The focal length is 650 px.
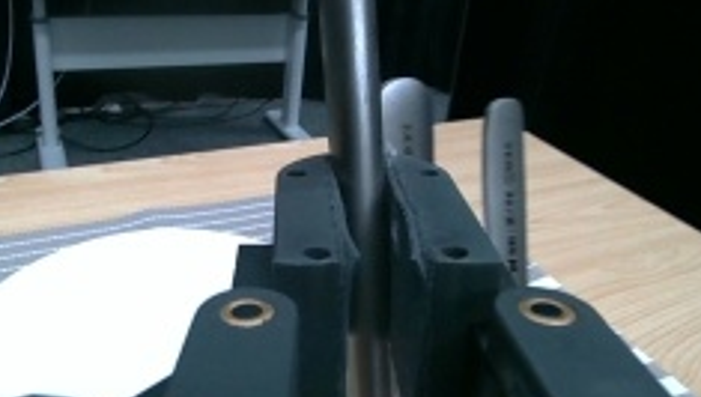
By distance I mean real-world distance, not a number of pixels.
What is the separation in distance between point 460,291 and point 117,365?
26.9cm

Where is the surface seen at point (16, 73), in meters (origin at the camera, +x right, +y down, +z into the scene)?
(-0.969, -0.363, 1.784)

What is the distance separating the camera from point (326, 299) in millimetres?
76

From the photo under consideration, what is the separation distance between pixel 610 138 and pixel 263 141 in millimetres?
968

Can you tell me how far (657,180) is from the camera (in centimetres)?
138.3

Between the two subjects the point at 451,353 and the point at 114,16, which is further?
the point at 114,16

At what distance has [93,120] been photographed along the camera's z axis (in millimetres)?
1922

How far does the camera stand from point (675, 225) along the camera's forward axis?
0.516 m

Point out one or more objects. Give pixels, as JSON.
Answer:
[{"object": "slim metal utensil handle", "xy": [344, 43]}]

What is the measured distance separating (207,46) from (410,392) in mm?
1852

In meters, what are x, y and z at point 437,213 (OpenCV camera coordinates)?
(0.011, 0.002, 0.088)

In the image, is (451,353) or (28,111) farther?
(28,111)

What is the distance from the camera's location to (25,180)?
0.442 metres

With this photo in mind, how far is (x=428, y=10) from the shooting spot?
7.934 feet

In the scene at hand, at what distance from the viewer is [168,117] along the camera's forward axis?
2.025 metres

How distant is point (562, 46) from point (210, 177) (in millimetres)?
1158

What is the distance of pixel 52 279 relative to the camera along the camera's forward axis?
1.098 ft

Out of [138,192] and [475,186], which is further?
[475,186]
